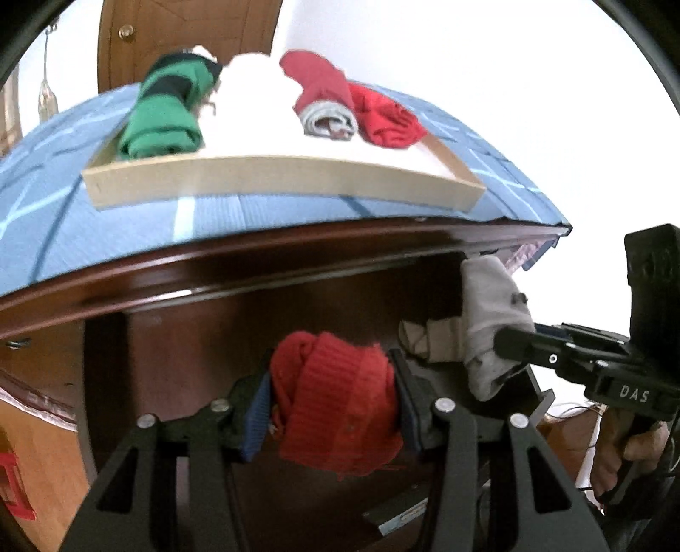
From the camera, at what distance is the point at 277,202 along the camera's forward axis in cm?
16.8

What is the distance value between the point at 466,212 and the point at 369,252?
11.9 cm

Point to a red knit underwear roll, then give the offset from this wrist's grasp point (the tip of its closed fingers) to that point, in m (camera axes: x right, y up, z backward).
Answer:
(335, 395), offset (0.001, -0.003, 0.041)

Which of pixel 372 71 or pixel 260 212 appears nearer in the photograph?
pixel 260 212

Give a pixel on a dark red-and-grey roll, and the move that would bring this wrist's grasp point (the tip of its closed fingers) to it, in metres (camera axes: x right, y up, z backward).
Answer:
(322, 98), offset (-0.011, 0.238, -0.089)

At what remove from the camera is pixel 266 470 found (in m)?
0.203

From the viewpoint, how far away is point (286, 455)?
0.090 m

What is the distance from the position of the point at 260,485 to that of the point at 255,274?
0.659 feet

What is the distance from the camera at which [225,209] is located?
0.153 metres

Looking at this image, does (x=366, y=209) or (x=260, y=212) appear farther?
(x=366, y=209)

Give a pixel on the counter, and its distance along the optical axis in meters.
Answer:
(297,251), 0.172 meters

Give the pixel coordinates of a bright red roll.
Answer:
(391, 119)

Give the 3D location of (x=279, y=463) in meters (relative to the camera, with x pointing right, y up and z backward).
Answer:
(-0.053, -0.170, -0.211)

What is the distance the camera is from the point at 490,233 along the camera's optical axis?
27.0 cm

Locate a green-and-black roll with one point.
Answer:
(166, 114)

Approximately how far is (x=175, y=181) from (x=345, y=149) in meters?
0.174

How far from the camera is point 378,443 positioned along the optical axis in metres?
0.088

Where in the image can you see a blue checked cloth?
(51, 199)

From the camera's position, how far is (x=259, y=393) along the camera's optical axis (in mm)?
85

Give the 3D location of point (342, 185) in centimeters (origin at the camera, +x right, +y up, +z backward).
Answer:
(0.7, 7.8, -18.0)

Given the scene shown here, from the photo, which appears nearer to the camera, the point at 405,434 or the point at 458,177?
the point at 405,434

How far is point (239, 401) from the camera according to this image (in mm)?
79

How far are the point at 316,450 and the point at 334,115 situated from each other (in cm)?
26.7
